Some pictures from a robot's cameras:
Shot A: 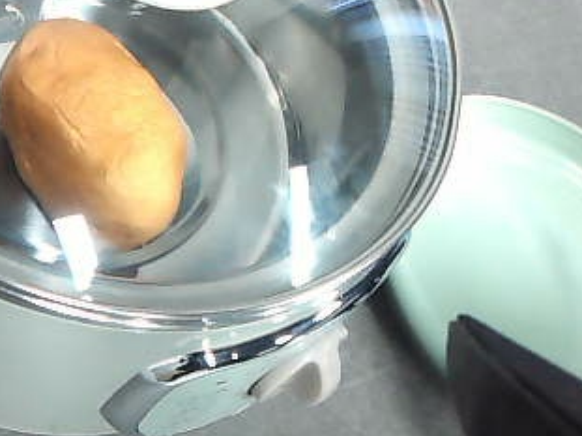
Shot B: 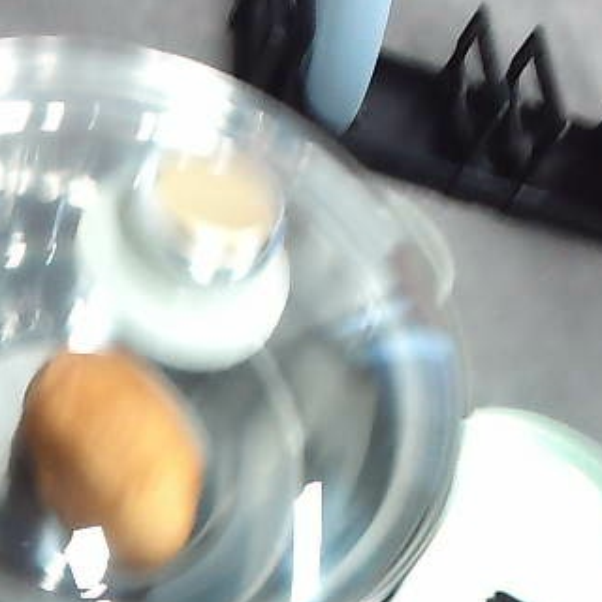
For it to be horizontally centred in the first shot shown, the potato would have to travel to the right.
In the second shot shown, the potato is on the left.
